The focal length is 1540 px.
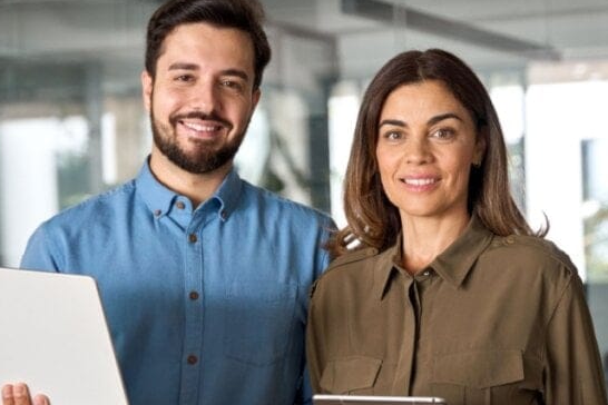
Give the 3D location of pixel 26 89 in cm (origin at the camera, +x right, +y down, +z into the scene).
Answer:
(-87, -35, 479)

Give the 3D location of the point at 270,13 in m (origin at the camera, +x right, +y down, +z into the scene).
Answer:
(-0.10, -0.54, 4.45)

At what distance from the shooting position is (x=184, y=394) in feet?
7.86

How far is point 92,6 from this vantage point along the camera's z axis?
4692 mm

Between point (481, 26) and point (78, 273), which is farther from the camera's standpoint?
point (481, 26)

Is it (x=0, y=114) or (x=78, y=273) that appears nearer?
(x=78, y=273)

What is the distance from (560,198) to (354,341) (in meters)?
2.04

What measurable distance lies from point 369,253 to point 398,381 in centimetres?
24

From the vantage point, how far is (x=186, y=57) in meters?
2.38

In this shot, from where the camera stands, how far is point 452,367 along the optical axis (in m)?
2.16

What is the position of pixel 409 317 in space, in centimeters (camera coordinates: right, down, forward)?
(15, 16, 220)

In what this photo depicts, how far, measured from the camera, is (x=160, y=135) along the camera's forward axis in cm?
242

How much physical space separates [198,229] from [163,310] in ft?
0.47

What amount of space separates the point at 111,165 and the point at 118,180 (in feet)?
0.20

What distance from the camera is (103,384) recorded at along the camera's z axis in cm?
200

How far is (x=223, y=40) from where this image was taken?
7.84 feet

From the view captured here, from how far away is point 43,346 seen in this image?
202cm

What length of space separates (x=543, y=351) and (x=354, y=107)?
2.20 meters

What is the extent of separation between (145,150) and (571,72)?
1284 millimetres

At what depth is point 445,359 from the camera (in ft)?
7.12

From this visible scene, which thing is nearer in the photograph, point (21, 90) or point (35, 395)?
point (35, 395)
